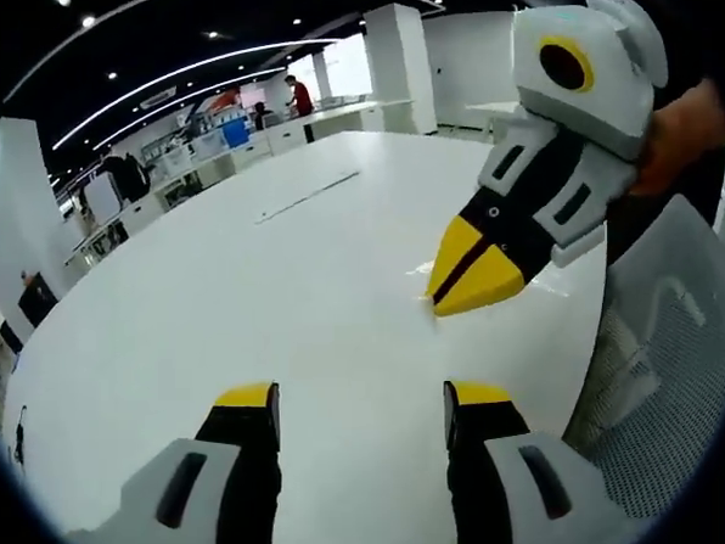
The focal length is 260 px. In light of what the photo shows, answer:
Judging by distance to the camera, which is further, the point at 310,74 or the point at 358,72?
the point at 310,74

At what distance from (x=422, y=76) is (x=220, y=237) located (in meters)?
4.63

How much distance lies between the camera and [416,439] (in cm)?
16.7

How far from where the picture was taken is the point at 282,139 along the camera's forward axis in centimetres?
229.1

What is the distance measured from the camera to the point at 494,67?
296.7 centimetres

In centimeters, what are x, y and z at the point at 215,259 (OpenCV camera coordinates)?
(-27.1, -2.1, 42.2)

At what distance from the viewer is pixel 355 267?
1.119 ft

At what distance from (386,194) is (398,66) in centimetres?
472.2

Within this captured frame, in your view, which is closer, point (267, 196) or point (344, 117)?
point (267, 196)

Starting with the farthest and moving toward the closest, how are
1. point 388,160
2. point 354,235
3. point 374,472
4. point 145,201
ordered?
point 145,201 → point 388,160 → point 354,235 → point 374,472

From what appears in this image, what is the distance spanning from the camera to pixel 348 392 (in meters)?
0.21

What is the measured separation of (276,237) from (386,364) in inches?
12.32

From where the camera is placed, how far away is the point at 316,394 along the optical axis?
0.21 meters

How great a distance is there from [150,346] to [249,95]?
273.52 inches

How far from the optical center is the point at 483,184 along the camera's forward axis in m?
0.12

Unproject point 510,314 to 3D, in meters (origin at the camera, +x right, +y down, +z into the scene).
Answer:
(0.157, 0.046, 0.239)

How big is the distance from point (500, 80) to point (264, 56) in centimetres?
574.5

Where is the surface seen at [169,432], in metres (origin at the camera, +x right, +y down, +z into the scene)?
(-0.206, 0.176, 0.177)

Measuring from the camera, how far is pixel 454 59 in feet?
10.90

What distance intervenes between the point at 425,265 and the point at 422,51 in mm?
4821

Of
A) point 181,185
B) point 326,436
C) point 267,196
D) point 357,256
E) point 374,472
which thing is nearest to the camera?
point 374,472

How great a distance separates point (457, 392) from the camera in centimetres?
9.4

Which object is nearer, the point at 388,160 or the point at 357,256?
the point at 357,256
